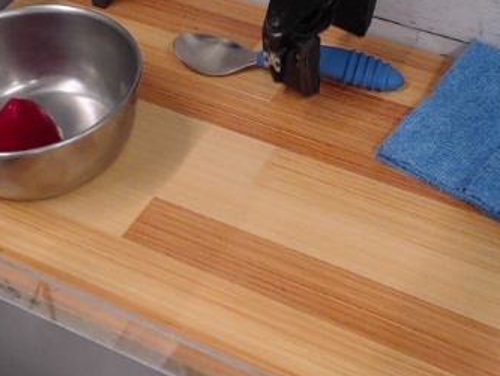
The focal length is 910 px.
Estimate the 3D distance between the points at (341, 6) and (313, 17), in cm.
5.4
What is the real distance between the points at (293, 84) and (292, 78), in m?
0.005
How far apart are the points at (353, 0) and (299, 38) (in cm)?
6.8
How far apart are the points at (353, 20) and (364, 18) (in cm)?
0.8
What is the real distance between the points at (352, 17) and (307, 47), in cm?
7.6
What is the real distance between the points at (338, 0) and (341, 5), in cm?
3.2
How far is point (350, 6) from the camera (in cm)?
52.2
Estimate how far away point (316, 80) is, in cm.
49.5
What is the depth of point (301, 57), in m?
0.468
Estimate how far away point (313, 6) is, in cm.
45.8
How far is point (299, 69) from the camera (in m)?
0.477
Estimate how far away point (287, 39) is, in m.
0.464
